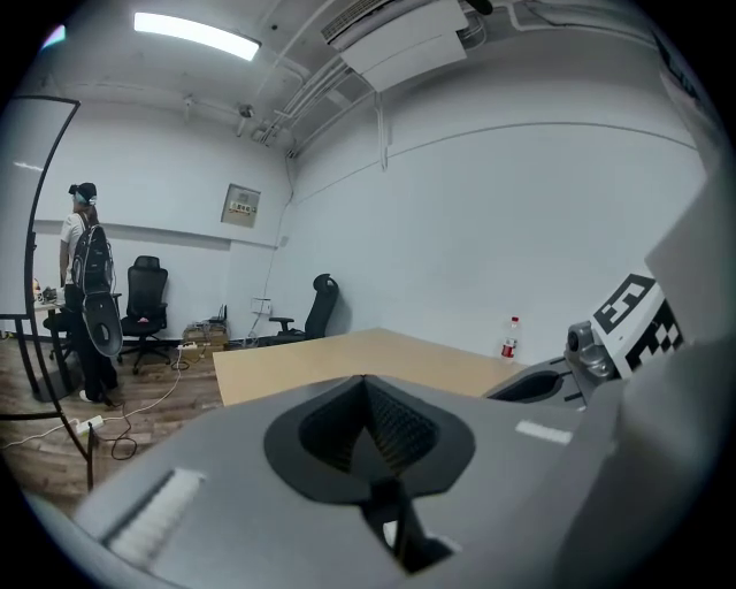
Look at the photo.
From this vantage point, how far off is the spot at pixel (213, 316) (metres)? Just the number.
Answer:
2.013
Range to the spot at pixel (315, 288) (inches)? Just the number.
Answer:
64.6
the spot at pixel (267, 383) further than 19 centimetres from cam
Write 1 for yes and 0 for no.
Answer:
1
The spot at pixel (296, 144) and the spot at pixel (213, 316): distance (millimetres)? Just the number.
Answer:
2996
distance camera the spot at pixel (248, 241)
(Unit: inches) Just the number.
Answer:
87.9
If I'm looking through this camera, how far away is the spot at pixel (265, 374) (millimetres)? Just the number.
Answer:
460
